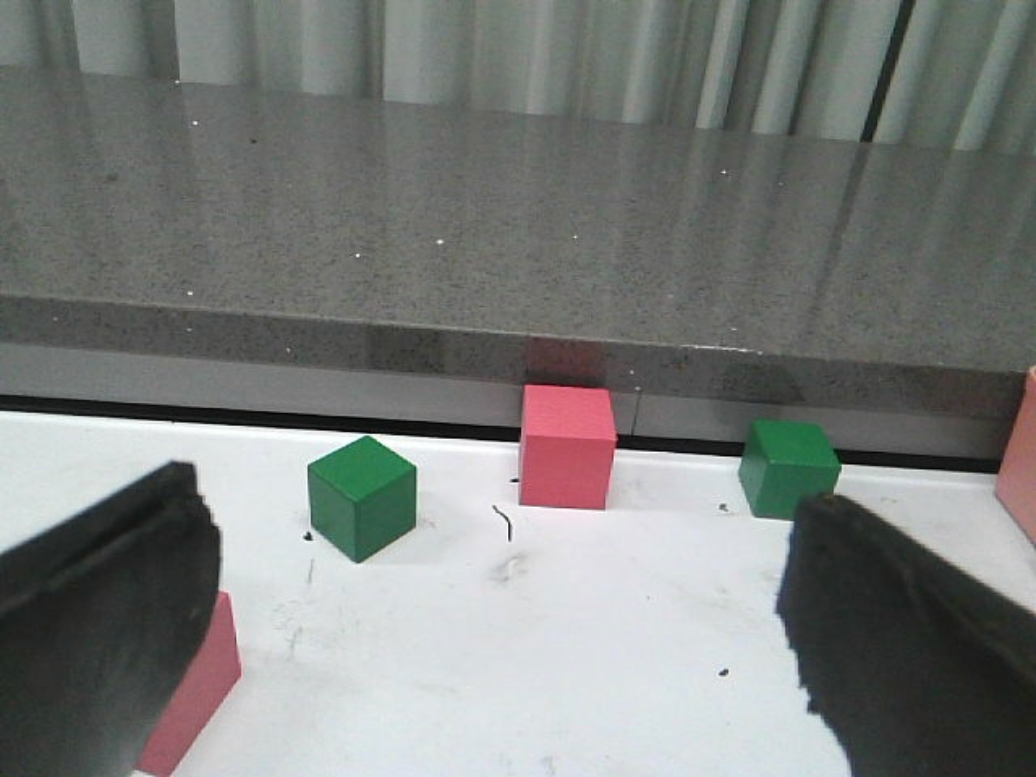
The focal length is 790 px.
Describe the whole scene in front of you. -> You are looking across a white, slightly marked surface with several red and green blocks on it, some only partly in view. Your two dark gripper fingers reach in from the left and right. Behind the surface is a shiny grey speckled ledge, with pale vertical folds or panels along the top.
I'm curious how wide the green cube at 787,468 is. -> 2.6 inches
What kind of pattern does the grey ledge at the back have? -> It has a fine speckled pattern, like granite.
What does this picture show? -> Red and green blocks sit on a white surface in front of a grey speckled ledge, with two dark gripper fingers at the sides of the view.
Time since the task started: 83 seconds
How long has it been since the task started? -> It has been 83 seconds since the task started.
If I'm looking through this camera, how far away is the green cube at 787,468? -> 20.5 inches
